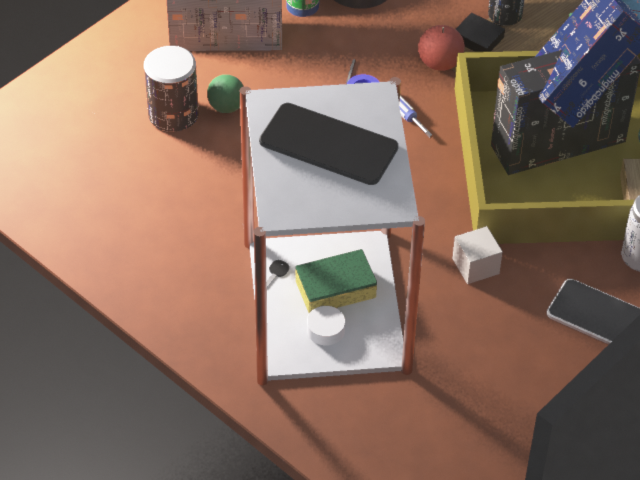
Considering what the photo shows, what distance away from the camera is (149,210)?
266.3 cm

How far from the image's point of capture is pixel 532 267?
260.6 centimetres

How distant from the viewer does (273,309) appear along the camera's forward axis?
2.542m

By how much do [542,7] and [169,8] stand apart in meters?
0.583

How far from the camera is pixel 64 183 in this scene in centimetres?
269.2

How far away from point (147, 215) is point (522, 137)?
0.537 meters

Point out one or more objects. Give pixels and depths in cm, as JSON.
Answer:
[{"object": "box", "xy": [480, 33], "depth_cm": 286.4}, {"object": "phone", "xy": [329, 143], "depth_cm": 232.2}]

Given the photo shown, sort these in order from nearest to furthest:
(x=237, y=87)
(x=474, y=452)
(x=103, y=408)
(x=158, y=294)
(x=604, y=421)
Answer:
(x=604, y=421) < (x=474, y=452) < (x=158, y=294) < (x=237, y=87) < (x=103, y=408)

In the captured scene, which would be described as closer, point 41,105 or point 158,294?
point 158,294

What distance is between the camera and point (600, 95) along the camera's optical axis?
8.365 ft

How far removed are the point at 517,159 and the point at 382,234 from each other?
0.229 metres

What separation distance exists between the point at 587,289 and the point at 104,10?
190.4 cm

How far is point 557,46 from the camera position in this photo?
267.4cm

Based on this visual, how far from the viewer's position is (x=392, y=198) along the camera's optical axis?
2.278 m

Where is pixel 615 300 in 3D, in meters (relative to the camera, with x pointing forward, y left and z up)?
(2.561, -0.400, -0.082)

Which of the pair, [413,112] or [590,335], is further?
[413,112]

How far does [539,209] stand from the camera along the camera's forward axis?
8.460 feet

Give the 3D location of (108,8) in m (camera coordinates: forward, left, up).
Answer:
(4.186, 0.468, 0.512)
